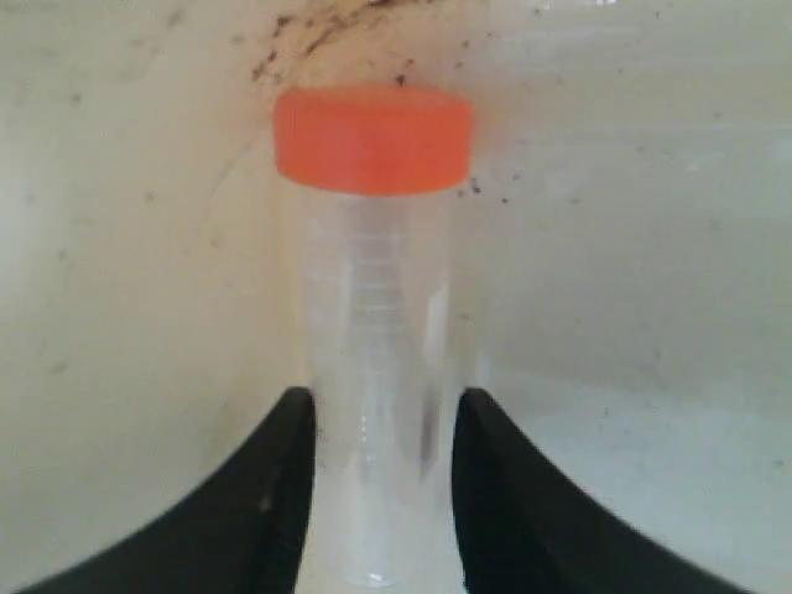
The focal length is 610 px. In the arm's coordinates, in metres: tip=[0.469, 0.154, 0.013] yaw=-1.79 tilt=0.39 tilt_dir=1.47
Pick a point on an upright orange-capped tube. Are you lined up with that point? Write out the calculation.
Upright orange-capped tube: at (373, 249)
Spot straight below the gripper: (390, 434)
Offset right in the image ~ -0.001 m
Offset up in the image ~ 0.041 m
Image right, in the arm's axes = (cos(yaw), sin(yaw)) = (cos(-1.79), sin(-1.79)) = (-0.217, -0.976)
Image up, in the arm's axes = (-sin(yaw), cos(yaw)) = (0.976, -0.217)
Move = offset right * image right + offset up * image up = -0.001 * (-0.217, -0.976) + 0.041 * (0.976, -0.217) = (0.040, -0.008) m
Target = tip + move = (0.469, 0.154) + (0.040, -0.008) = (0.509, 0.146) m
Distance to move = sqrt(0.040**2 + (-0.008)**2) = 0.041 m
Lined up (within 0.02 m)? 0.041 >= 0.02, so no
